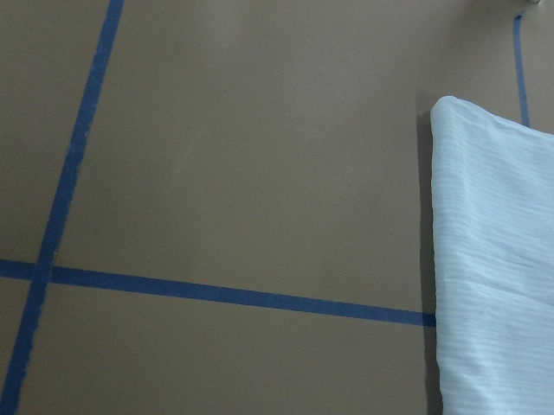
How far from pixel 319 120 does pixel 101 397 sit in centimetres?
24.4

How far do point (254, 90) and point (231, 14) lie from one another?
0.070 meters

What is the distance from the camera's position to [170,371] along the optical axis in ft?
0.794

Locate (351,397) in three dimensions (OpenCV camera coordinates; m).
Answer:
(0.050, 0.127, 0.271)

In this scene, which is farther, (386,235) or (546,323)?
(546,323)

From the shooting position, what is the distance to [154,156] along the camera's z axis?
0.275 m

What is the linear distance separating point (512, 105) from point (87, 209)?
0.401 meters

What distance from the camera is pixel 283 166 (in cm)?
30.4

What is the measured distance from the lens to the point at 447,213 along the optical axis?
328mm

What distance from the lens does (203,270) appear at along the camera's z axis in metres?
0.265

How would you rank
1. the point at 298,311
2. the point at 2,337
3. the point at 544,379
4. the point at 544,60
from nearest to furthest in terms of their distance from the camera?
the point at 2,337 < the point at 298,311 < the point at 544,379 < the point at 544,60

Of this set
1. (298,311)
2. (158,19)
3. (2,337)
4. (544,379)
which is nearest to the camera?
(2,337)

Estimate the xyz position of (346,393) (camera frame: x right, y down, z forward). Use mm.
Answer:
(47, 124, 271)

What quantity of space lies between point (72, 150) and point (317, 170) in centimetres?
17.1

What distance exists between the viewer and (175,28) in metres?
0.307

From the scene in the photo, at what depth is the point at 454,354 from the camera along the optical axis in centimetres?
30.0

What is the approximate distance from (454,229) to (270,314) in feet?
0.547

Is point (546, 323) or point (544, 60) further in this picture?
point (544, 60)

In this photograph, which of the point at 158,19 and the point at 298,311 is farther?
the point at 158,19

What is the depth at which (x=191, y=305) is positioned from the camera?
25.5 cm

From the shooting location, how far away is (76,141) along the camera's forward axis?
0.261 m

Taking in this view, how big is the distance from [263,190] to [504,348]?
229 millimetres

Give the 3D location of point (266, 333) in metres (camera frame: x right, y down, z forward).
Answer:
(-0.007, 0.081, 0.266)
